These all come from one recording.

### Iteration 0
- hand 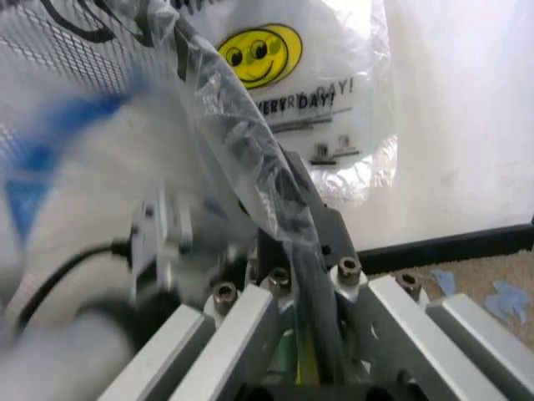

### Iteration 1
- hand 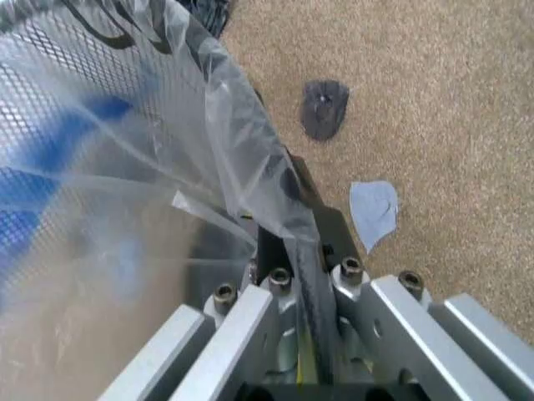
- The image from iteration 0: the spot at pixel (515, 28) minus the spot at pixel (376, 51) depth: 0.05 m.
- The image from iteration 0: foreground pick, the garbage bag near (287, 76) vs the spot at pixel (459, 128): The garbage bag near (287, 76).
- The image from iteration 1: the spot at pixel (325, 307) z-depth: 0.09 m.
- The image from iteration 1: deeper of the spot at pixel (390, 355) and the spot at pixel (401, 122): The spot at pixel (401, 122).
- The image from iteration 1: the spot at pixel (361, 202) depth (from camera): 0.30 m.
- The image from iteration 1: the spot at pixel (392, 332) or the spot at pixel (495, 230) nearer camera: The spot at pixel (392, 332).
